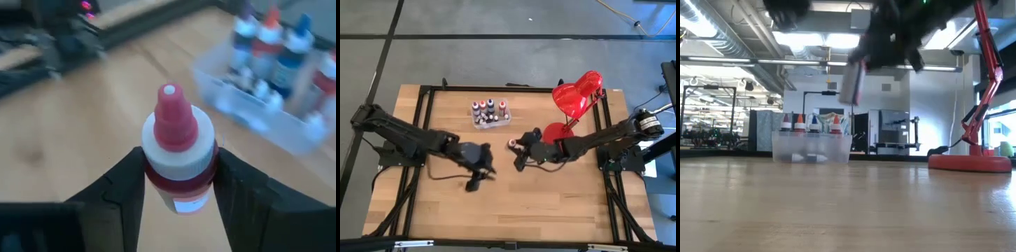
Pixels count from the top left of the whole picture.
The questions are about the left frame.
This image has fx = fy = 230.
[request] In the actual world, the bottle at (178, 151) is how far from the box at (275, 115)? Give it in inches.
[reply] 9.0 inches
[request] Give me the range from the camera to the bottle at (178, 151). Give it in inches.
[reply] 3.2 inches
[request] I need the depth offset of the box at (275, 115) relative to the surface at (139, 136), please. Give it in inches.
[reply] -2.5 inches
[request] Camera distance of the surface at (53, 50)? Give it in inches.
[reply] 17.5 inches
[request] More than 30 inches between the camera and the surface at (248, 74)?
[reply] no
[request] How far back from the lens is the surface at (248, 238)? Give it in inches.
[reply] 2.8 inches
